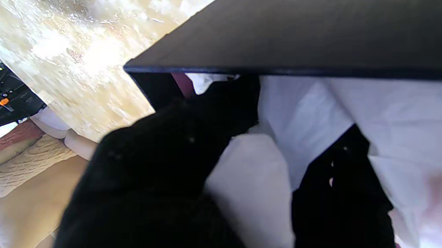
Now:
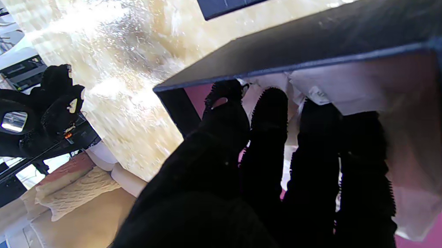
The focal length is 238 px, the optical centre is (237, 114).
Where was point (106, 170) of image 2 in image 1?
[58, 138]
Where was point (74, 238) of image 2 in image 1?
[28, 212]
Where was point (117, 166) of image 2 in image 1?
[70, 132]
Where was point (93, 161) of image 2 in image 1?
[41, 129]
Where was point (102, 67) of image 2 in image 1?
[23, 10]
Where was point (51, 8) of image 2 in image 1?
out of view
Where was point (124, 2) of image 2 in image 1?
out of view
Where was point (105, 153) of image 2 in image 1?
[53, 119]
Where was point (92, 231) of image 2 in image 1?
[48, 203]
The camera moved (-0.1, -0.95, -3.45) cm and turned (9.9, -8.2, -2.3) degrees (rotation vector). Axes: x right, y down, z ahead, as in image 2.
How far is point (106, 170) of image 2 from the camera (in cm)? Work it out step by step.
Match in image 1: (58, 138)
Lens distortion: small
Corrected for the turn = (58, 138) rotated by (-9.9, 8.2, 2.3) degrees = (101, 170)
Disparity in x = 101 - 106 = -5 px, too small to triangulate
Depth by eye ≈ 81.0 cm
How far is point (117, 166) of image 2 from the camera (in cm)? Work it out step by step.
Match in image 1: (70, 132)
Lens distortion: small
Corrected for the turn = (70, 132) rotated by (-9.9, 8.2, 2.3) degrees = (112, 165)
Disparity in x = 112 - 117 = -5 px, too small to triangulate
Depth by eye ≈ 81.3 cm
